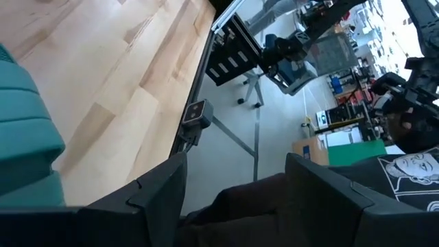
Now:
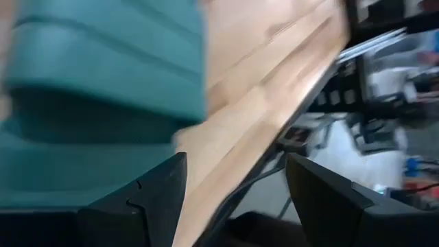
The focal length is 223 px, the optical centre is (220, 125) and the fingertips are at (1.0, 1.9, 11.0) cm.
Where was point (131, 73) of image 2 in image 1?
out of view
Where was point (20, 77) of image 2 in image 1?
out of view
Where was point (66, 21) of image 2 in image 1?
out of view
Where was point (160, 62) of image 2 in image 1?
out of view
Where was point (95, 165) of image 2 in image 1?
out of view
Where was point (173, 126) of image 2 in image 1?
[44, 160]
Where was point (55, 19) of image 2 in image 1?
out of view
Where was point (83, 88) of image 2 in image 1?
out of view
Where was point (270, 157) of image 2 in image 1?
[182, 139]
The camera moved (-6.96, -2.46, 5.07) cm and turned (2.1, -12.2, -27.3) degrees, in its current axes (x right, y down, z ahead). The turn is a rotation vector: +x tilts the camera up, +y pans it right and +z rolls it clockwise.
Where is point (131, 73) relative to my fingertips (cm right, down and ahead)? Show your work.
In image 1: out of view, so can't triangulate
Depth by eye ≈ 11.2 cm
Right of the camera = (x − centre x) × depth / focal length = (131 − 220) × 11.2 / 223 = -4.5 cm
Down from the camera = (y − centre y) × depth / focal length = (73 − 125) × 11.2 / 223 = -2.6 cm
From the fingertips = (right, down, depth) − fingertips = (-4.5, -2.6, 11.2) − (1.0, 1.9, 11.0) = (-5.5, -4.5, 0.2) cm
Would closing now pinch that exact spot? no
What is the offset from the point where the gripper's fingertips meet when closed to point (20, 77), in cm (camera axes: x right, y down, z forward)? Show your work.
In image 1: out of view, so can't triangulate
Depth by eye ≈ 9.2 cm
Right of the camera = (x − centre x) × depth / focal length = (20 − 220) × 9.2 / 223 = -8.3 cm
Down from the camera = (y − centre y) × depth / focal length = (77 − 125) × 9.2 / 223 = -2.0 cm
From the fingertips = (right, down, depth) − fingertips = (-8.3, -2.0, 9.2) − (1.0, 1.9, 11.0) = (-9.3, -3.9, -1.8) cm
Would closing now pinch that exact spot? no
